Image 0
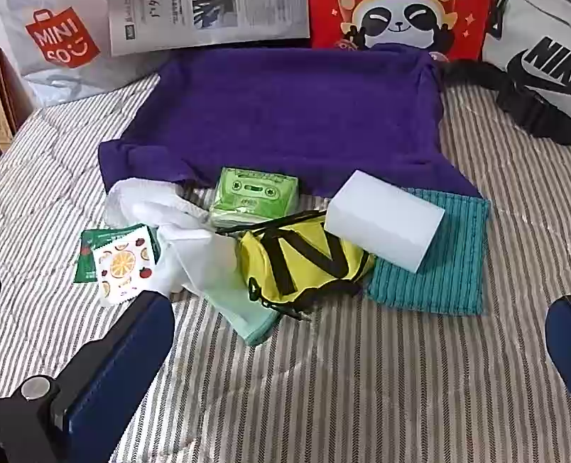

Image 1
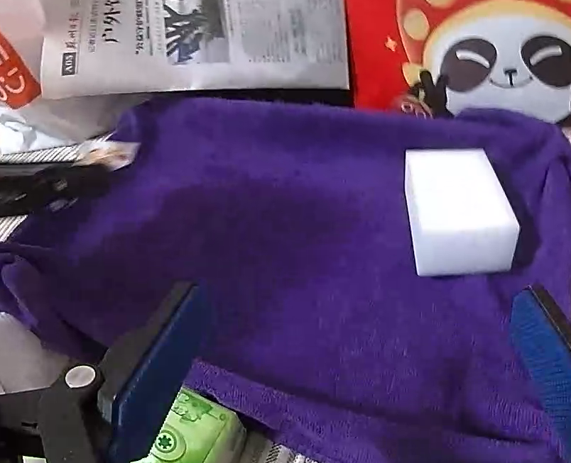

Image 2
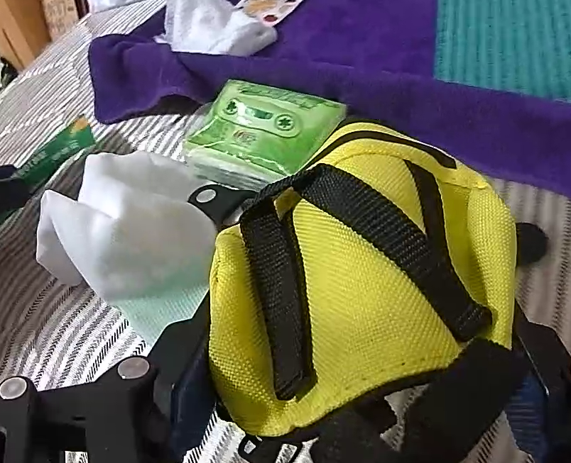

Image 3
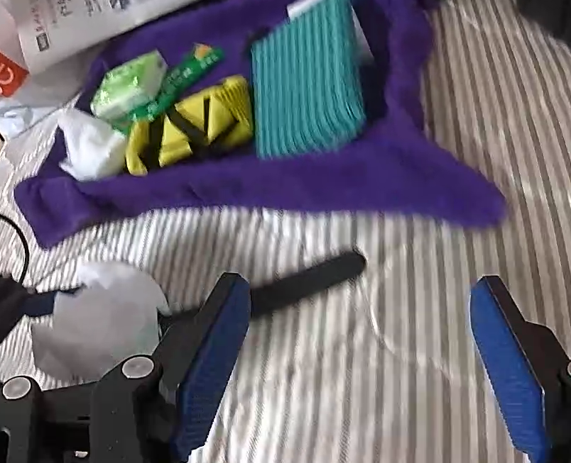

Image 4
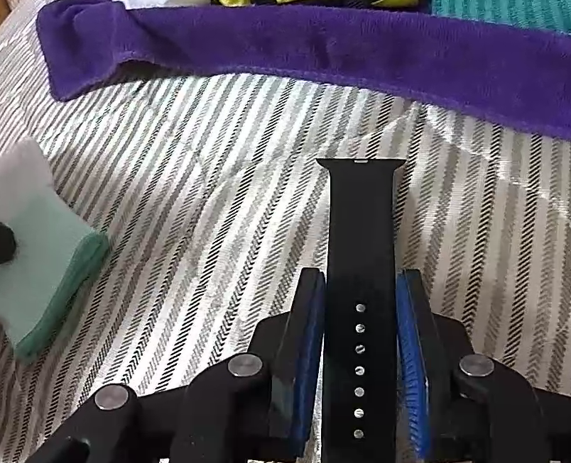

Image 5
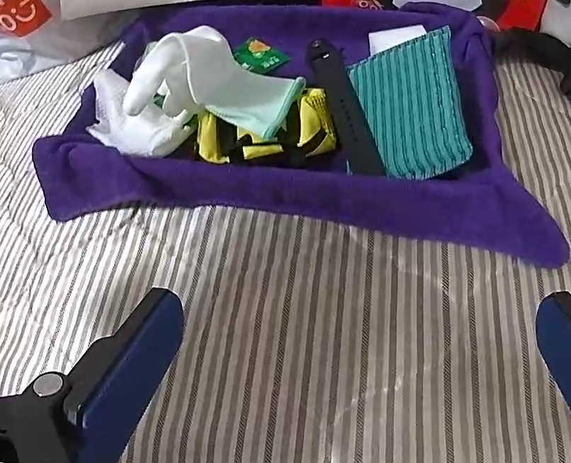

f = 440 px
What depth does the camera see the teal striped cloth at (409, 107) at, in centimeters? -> 27.2
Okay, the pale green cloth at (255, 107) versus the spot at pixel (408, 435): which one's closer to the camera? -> spot at pixel (408, 435)
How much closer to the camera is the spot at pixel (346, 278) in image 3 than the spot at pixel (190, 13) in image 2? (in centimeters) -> 5.5
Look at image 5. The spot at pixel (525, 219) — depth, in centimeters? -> 24.2
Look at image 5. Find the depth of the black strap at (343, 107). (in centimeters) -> 30.4
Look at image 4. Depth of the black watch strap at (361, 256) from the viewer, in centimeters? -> 13.3
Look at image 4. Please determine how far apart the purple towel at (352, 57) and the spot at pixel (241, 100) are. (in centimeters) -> 5.9
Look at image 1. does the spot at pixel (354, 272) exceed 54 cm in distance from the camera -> no
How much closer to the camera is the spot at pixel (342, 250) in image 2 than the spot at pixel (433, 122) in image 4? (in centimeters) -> 7.3
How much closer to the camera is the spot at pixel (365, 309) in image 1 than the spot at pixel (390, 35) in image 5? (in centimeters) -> 11.9
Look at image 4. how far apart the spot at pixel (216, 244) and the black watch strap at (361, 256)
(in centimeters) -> 6.3
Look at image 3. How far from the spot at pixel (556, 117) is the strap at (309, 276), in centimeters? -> 17.9
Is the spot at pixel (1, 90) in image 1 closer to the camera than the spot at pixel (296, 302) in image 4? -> no
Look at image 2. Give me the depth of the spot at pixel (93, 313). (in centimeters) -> 20.2
